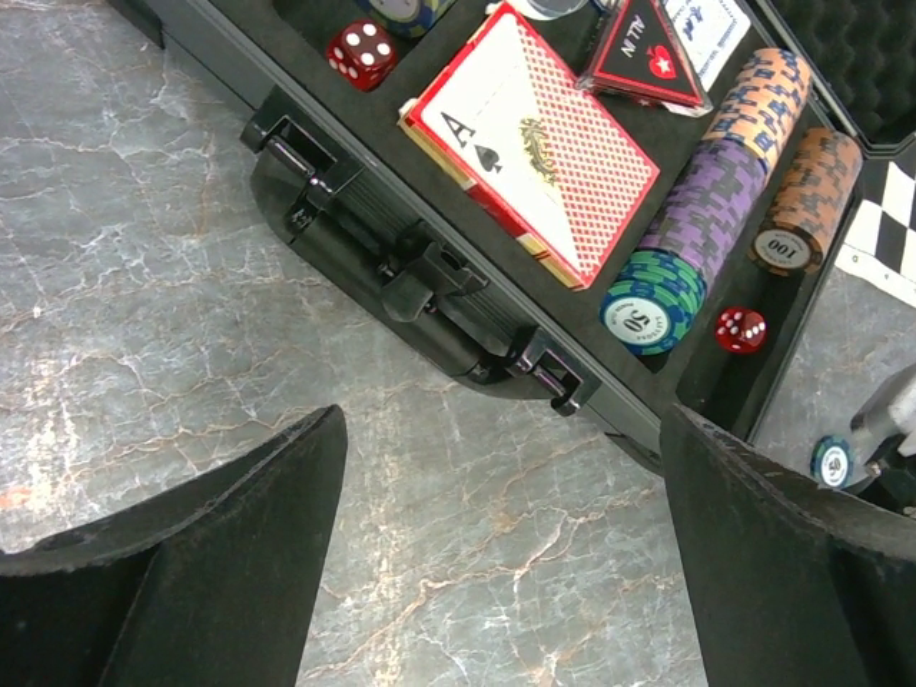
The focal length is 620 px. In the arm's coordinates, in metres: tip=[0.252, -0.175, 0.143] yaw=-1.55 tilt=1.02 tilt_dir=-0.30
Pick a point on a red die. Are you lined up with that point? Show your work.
Red die: pixel (362, 53)
Spot straight below the gripper: (364, 406)
Error right in the image ≈ -0.016 m
Error up in the image ≈ 0.122 m
Image right, in the arm's axes = (cos(yaw), sin(yaw)) = (cos(-1.55), sin(-1.55)) = (0.021, -1.000)
Image up, in the arm's axes = (-sin(yaw), cos(yaw)) = (1.000, 0.021)
Move = error right × image right + error up × image up = -0.016 × (0.021, -1.000) + 0.122 × (1.000, 0.021) = (0.122, 0.019) m
Target = tip + move = (0.252, -0.175) + (0.122, 0.019) = (0.374, -0.156) m
Length of the move = √(0.122² + 0.019²) = 0.123 m
Lined up (within 0.02 m)? 0.123 ≥ 0.02, so no
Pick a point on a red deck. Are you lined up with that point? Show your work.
Red deck: pixel (531, 143)
Spot straight below the gripper: (364, 406)
Error right in the image ≈ 0.043 m
Error up in the image ≈ 0.096 m
Image right, in the arm's axes = (cos(yaw), sin(yaw)) = (cos(-1.55), sin(-1.55)) = (0.021, -1.000)
Image up, in the arm's axes = (-sin(yaw), cos(yaw)) = (1.000, 0.021)
Move = error right × image right + error up × image up = 0.043 × (0.021, -1.000) + 0.096 × (1.000, 0.021) = (0.097, -0.041) m
Target = tip + move = (0.252, -0.175) + (0.097, -0.041) = (0.349, -0.216) m
Length of the move = √(0.097² + (-0.041)²) = 0.105 m
Lined up (within 0.02 m)? 0.105 ≥ 0.02, so no
